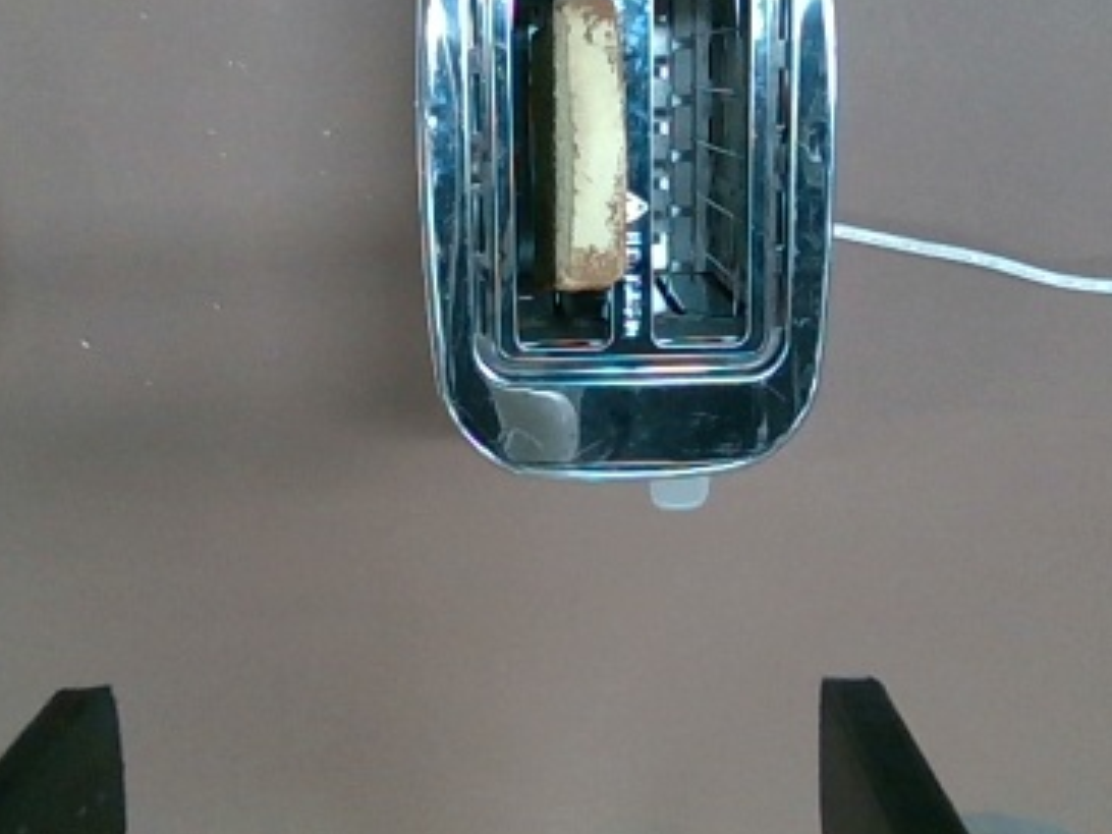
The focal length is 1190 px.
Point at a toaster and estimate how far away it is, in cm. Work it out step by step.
Pixel: (627, 41)
Edges: (420, 158), (832, 158)
Apparent span = 832 - 420 = 412 px
Actual span ≈ 15.5 cm
Distance = focal length · actual span / apparent span = 1190 · 15.5 / 412 = 44.8 cm
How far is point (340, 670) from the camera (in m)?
0.665
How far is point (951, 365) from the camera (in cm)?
64.2
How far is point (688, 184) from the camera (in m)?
0.545
